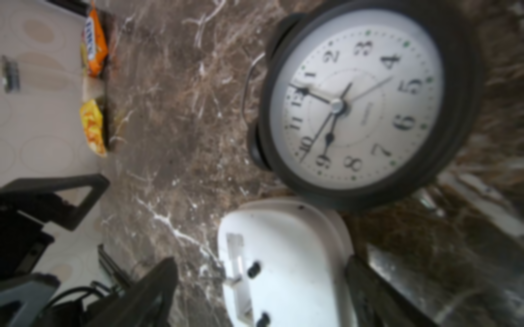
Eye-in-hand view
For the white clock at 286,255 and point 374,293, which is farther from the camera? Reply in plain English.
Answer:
The more distant is the white clock at 286,255.
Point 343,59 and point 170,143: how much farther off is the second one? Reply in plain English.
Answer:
Something like 0.184m.
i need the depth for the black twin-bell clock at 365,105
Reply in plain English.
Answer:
0.076m or so.
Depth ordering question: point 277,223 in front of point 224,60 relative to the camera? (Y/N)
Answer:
Y
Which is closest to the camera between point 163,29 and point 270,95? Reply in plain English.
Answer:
Point 270,95 is closer.
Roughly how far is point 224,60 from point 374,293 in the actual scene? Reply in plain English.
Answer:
Close to 0.199m.
